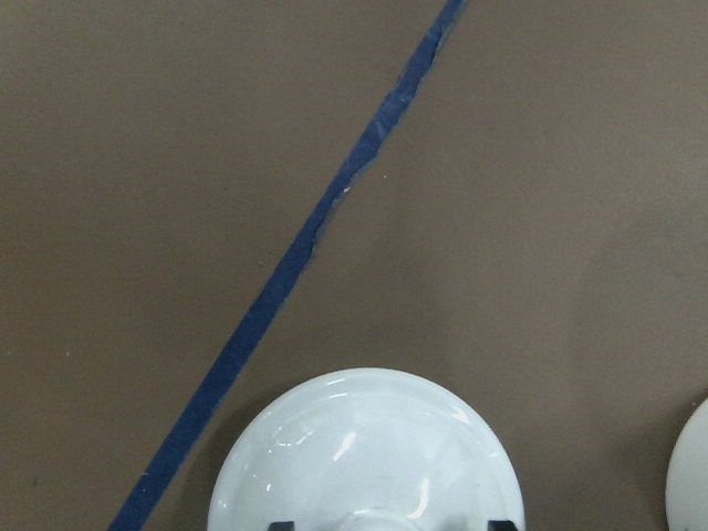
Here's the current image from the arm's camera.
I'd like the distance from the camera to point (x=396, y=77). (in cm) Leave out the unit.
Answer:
20.2
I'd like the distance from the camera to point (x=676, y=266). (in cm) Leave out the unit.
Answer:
20.1
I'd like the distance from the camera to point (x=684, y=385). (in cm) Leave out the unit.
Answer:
19.7
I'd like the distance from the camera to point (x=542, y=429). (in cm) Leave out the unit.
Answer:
19.2
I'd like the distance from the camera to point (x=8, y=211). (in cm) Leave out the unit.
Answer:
19.0
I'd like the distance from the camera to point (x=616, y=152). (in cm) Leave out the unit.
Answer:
20.4
